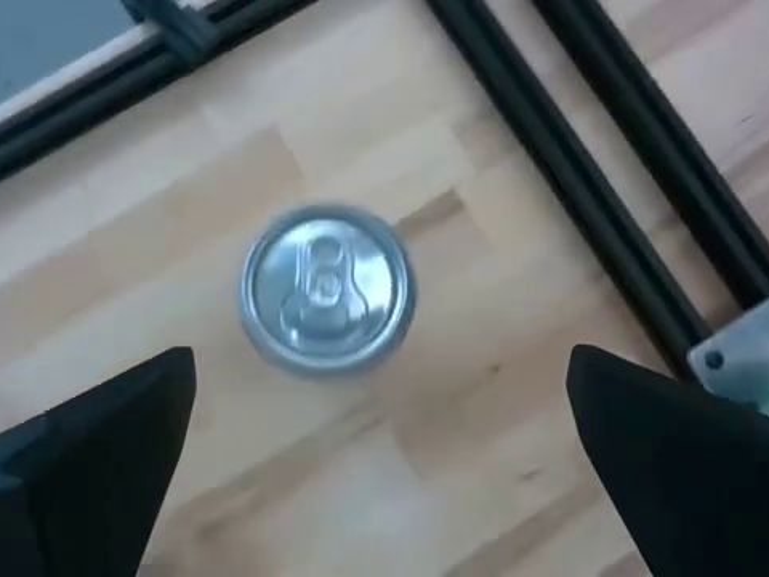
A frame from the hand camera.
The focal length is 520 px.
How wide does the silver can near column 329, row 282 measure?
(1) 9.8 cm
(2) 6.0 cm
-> (2)
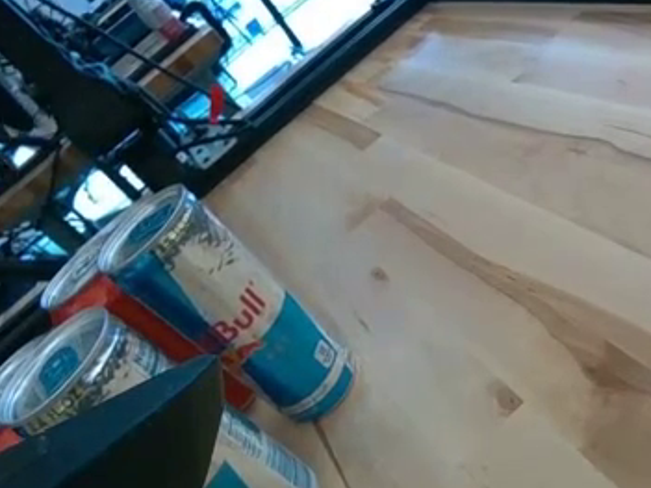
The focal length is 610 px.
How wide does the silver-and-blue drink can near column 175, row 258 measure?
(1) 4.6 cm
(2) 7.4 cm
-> (1)
